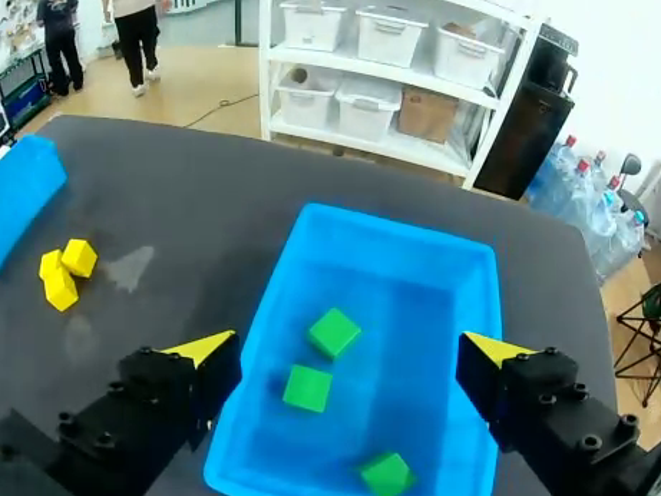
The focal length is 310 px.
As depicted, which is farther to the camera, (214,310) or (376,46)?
(376,46)

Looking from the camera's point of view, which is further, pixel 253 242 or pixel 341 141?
pixel 341 141

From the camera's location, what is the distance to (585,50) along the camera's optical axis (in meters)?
0.929

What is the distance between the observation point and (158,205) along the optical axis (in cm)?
33.5

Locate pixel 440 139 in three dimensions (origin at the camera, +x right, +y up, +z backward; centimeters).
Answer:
(55.8, 55.5, -140.9)

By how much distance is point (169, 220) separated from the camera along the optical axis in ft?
1.060

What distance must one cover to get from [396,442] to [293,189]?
0.968ft

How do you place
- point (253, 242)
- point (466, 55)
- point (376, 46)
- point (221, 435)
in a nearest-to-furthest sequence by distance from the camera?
1. point (221, 435)
2. point (253, 242)
3. point (466, 55)
4. point (376, 46)

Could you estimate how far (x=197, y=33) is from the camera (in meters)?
2.618

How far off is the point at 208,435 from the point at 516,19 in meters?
1.392

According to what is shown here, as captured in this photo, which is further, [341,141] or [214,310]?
[341,141]

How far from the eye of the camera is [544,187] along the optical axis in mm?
1254

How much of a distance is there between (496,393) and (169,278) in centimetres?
29.7

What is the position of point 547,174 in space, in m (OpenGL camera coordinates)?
(1.100, 0.370, -1.230)

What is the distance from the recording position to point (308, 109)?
1.349 m

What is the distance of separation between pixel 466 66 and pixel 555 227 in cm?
95.7

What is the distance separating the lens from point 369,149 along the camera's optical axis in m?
1.423

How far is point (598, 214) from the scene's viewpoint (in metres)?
0.911

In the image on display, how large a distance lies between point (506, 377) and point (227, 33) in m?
3.669

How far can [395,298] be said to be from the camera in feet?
0.918

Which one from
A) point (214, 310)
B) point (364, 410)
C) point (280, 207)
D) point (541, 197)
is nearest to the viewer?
point (364, 410)

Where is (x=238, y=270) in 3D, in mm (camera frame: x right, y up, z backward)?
(-92, -23, -293)

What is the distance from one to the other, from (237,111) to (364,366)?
6.429 ft
